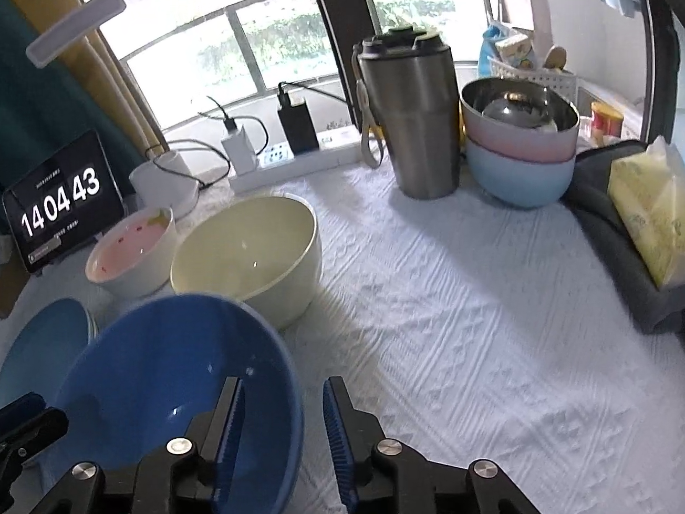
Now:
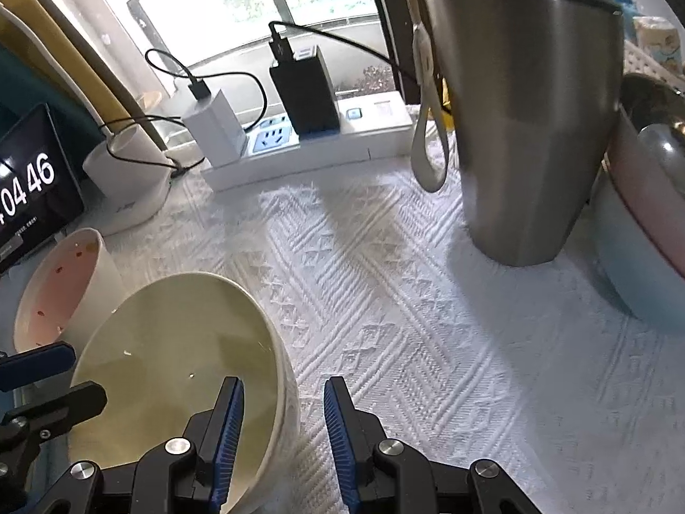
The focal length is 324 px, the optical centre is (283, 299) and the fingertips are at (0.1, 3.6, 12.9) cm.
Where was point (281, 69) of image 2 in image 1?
[283, 111]
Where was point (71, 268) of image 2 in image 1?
[132, 239]
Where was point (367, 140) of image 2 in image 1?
[336, 153]
